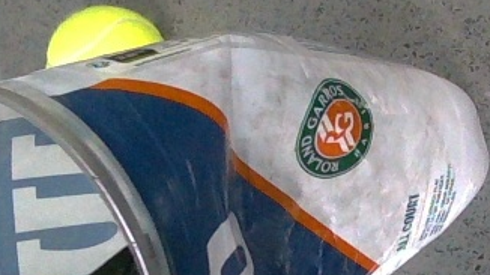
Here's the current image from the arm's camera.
How far does the arm still need to advance before the fingertips are even with the can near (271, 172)?
Answer:
Along the gripper's pointing direction, the can lies ahead of the fingertips by 3.8 centimetres.
Which way should the end effector shift to line up with the can, left or right?
Answer:
Horizontally, the can is offset from the gripper to the left.
